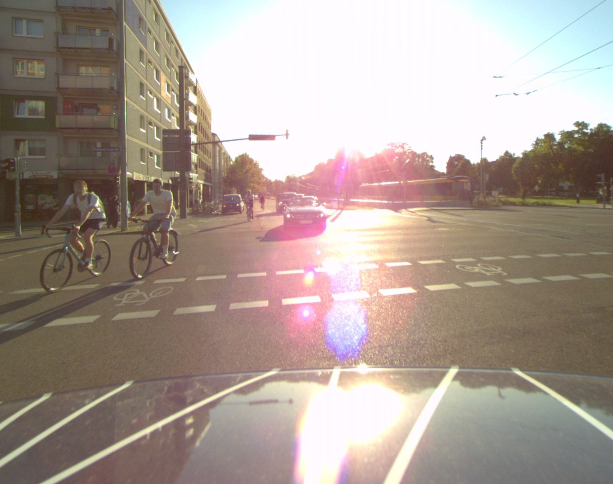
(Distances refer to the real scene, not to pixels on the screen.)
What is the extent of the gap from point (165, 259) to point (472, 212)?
21199 mm

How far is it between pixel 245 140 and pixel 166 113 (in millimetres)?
15344

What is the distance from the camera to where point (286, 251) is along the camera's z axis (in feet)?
32.3

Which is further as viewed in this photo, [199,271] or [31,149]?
[31,149]

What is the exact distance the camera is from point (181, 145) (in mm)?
26371

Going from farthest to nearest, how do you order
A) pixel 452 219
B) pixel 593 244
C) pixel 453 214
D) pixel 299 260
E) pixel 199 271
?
pixel 453 214 → pixel 452 219 → pixel 593 244 → pixel 299 260 → pixel 199 271

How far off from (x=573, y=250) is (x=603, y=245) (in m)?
1.61

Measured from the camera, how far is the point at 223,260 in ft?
29.1

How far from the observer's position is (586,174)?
221 ft

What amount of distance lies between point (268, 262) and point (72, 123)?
23773 millimetres

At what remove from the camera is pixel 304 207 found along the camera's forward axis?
1507 cm

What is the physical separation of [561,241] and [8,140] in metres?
32.5

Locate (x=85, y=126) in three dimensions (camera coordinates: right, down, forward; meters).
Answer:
(-15.04, -8.09, 24.61)

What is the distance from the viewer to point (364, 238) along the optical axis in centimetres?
1166

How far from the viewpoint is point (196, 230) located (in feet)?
55.1

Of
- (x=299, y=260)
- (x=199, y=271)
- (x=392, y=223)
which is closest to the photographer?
(x=199, y=271)

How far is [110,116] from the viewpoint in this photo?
24.5 metres

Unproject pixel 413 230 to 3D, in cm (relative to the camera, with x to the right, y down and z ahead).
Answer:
(443, -49, 1375)

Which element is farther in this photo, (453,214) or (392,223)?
(453,214)

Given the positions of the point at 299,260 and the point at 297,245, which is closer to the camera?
the point at 299,260

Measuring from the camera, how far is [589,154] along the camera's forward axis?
69.5m

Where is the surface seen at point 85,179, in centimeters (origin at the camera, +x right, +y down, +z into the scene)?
(-1688, -503, 2826)

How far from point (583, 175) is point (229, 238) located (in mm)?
84849
